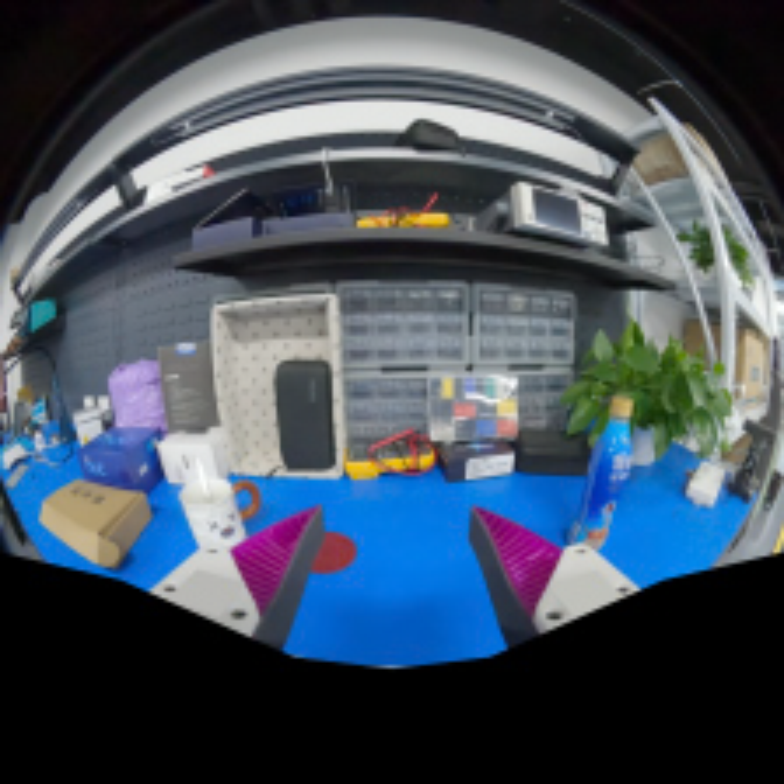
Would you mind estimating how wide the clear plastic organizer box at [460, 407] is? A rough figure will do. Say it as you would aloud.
Thirteen centimetres.
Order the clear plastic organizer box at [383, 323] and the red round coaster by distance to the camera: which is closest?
The red round coaster.
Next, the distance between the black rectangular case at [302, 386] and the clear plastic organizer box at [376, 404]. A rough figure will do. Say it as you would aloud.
Eighteen centimetres.
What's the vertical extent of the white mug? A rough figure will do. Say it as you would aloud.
Ten centimetres.
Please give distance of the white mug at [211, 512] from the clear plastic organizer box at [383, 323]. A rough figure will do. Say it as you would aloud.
Forty-eight centimetres.
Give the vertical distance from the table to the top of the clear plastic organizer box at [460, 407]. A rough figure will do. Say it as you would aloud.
Seventeen centimetres.
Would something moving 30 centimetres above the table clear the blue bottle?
Yes.
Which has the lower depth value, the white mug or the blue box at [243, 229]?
The white mug.
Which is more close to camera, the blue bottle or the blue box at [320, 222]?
The blue bottle.
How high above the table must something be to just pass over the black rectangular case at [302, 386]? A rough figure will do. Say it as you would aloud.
Twenty-two centimetres.
